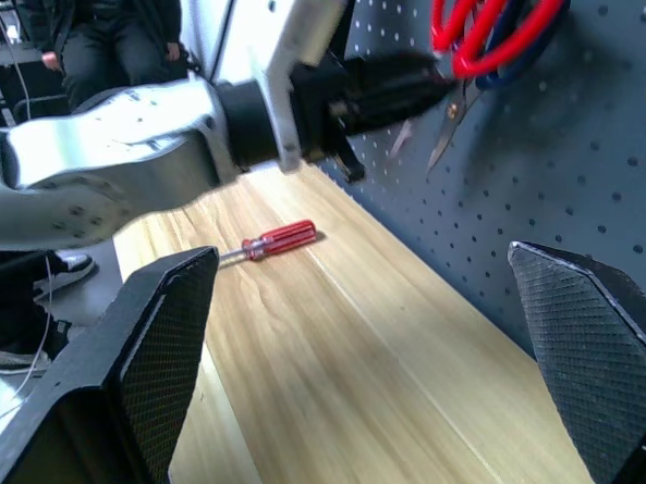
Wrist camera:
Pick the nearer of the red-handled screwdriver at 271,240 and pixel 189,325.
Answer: pixel 189,325
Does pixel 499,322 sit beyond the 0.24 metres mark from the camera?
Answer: yes
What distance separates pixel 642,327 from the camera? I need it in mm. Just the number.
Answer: 63
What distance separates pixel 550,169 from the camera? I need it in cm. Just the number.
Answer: 30
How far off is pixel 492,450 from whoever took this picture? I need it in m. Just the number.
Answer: 0.29
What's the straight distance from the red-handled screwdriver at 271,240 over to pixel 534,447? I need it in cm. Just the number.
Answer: 31
